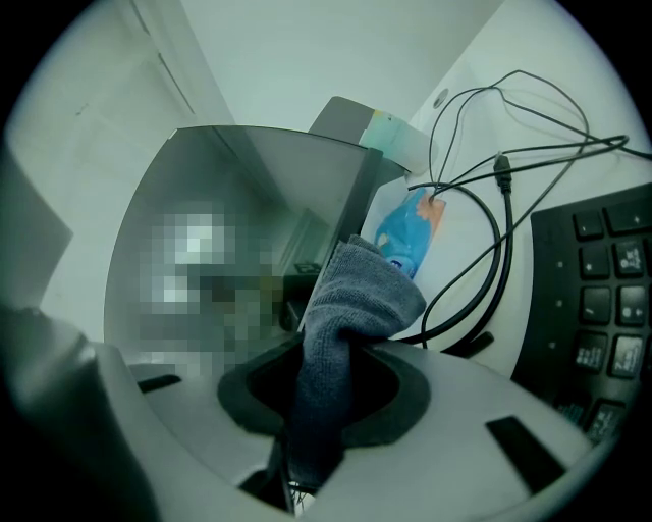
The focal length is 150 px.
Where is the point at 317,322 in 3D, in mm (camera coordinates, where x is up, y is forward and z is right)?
(-33, 73, -4)

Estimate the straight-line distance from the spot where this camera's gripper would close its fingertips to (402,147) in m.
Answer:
0.300

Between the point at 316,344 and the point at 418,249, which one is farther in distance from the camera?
the point at 418,249

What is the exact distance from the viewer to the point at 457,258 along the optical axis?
0.131 metres

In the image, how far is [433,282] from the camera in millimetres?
155

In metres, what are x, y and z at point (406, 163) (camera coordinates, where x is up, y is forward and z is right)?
(0.172, 0.238, 0.152)

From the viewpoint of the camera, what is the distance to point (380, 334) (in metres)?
0.072

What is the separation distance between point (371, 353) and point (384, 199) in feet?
0.618

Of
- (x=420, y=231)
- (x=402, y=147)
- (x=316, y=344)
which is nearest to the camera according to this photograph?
(x=316, y=344)

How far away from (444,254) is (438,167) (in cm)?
16.3

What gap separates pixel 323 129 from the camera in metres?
0.293

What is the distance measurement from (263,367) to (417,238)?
0.200m

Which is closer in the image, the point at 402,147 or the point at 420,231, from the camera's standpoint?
the point at 420,231

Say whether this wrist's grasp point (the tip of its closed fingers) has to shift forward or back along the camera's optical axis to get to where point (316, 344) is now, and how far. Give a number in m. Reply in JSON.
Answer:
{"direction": "back", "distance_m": 0.038}

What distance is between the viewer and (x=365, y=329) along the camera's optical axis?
0.229 feet

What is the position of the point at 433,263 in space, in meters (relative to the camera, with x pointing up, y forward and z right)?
(-0.008, 0.161, 0.130)

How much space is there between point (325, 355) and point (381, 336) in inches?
1.20

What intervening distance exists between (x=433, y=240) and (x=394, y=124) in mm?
202

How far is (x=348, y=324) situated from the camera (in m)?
0.069

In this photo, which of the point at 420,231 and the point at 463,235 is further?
the point at 420,231

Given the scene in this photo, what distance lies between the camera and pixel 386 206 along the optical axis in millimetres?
201

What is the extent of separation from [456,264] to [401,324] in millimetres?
114

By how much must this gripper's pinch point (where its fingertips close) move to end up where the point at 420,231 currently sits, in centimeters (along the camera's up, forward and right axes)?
(8.4, 6.7, 12.7)

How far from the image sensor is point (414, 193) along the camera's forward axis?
17.5 centimetres

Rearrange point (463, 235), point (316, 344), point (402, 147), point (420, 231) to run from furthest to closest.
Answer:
point (402, 147)
point (420, 231)
point (463, 235)
point (316, 344)

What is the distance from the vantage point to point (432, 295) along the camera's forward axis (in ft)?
0.499
